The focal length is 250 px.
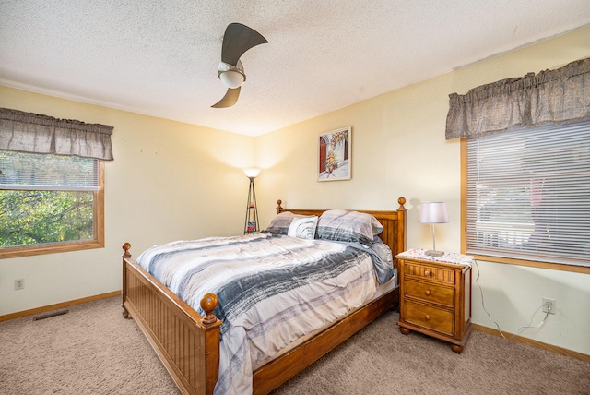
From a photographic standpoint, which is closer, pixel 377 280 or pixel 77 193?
pixel 377 280

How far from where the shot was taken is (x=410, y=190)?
2.78m

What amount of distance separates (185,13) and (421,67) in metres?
2.13

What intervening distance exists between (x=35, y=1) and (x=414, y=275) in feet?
11.3

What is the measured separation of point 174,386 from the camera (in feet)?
5.53

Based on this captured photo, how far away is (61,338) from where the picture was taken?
7.40 feet

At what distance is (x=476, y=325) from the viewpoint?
7.73ft

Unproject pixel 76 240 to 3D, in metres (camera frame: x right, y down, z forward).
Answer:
(-2.74, 0.54, 3.11)

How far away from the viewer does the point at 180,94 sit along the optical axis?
299cm

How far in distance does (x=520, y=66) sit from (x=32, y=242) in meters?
5.27

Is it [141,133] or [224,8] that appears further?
[141,133]

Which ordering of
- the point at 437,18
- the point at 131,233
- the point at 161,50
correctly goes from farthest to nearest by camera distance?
the point at 131,233 > the point at 161,50 > the point at 437,18

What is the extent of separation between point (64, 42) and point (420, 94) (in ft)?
10.9

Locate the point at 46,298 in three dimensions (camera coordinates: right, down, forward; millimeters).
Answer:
(-2854, 1160, 2855)

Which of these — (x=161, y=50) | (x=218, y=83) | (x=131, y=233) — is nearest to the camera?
(x=161, y=50)

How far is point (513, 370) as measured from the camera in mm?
1787

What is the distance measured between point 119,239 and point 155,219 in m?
0.50

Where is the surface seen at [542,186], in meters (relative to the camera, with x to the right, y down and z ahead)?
(2.04, -0.09, 2.05)

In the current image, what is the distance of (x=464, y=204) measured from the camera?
7.93 feet

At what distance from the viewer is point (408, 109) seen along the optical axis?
280cm

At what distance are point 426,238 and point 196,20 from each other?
2855 mm

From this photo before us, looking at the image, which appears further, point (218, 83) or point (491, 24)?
point (218, 83)

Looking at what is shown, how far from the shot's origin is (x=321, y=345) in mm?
1784
